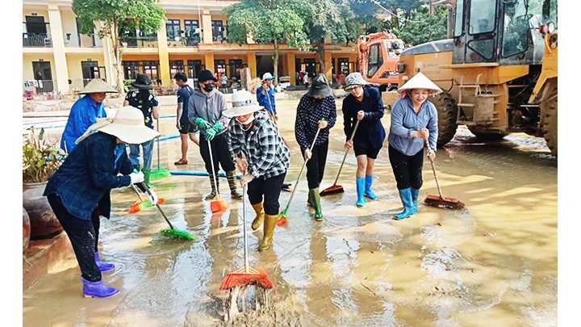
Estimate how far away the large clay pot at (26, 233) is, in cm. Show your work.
Edge pixels: (24, 207), (24, 253)
Physical size ≈ 38.0 cm
Size in pixels = 253 − 207 = 46 px
Focal length ≈ 440 px
Depth = focal length × physical size ÷ size in pixels = 440 × 38.0 ÷ 46 = 363.5 cm
